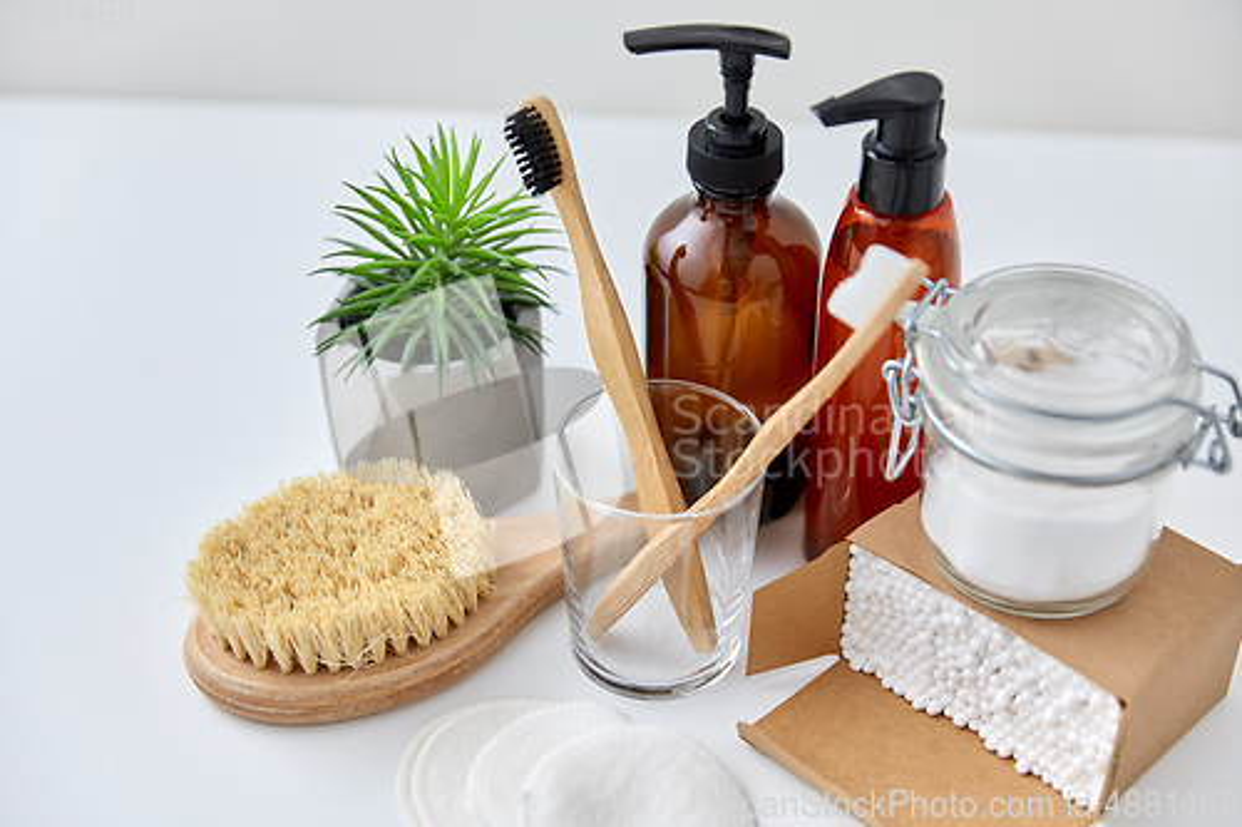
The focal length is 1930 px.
So which is larger, the clear drinking glass or else the amber pump bottle near (731, 254)?
Answer:
The amber pump bottle.
Judging by the image, how wide do you think the wooden toothbrush near (614, 353) is?
Answer:
Approximately 1.3 centimeters.
Next, the distance between the wooden bath brush near (358, 594) and the glass jar lid near (1061, 371).
Answer:
Approximately 23.1 centimeters.
Hey, how wide's the glass jar lid?
Answer:
Approximately 8.0 centimeters.
wondering how long the wooden toothbrush near (614, 353) is
Answer:
Approximately 18.3 centimeters.
Report the depth value at the wooden toothbrush near (614, 353).
Answer:
Approximately 60.4 centimeters.
